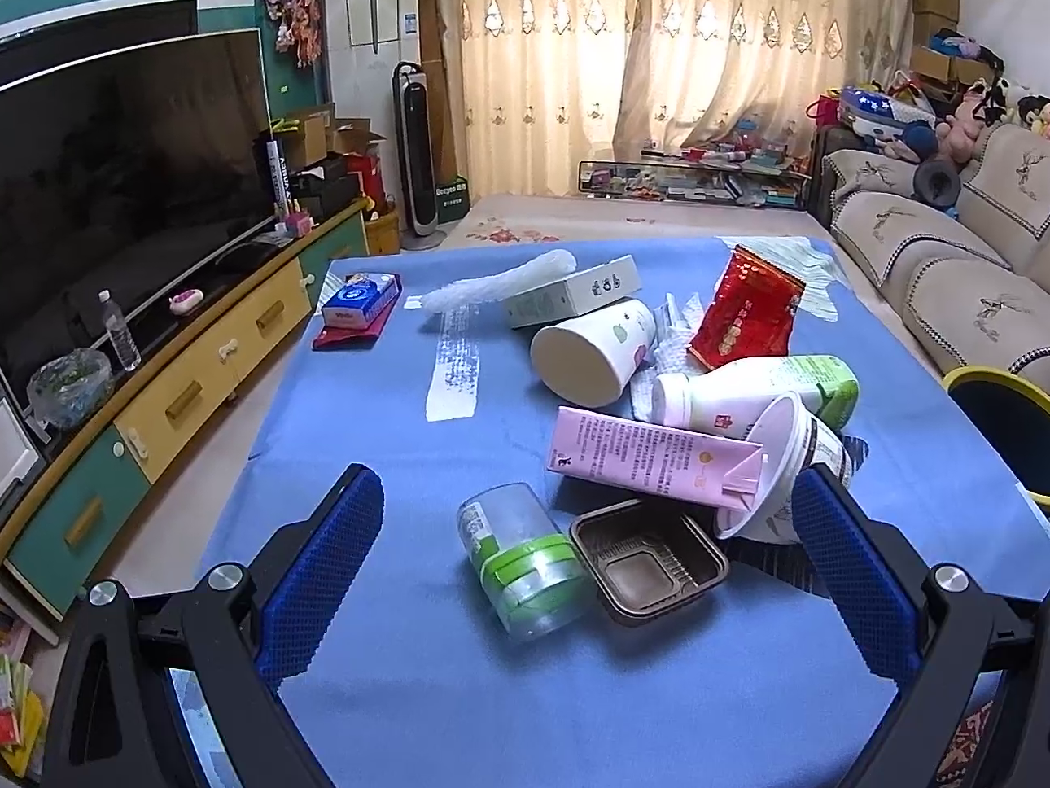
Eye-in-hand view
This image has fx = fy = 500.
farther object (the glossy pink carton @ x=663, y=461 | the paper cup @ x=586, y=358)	the paper cup
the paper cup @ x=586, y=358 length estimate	9.6 centimeters
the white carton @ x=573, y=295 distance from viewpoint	38.7 centimeters
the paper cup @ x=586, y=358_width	6.8 centimeters
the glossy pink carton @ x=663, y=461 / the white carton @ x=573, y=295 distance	16.1 centimeters
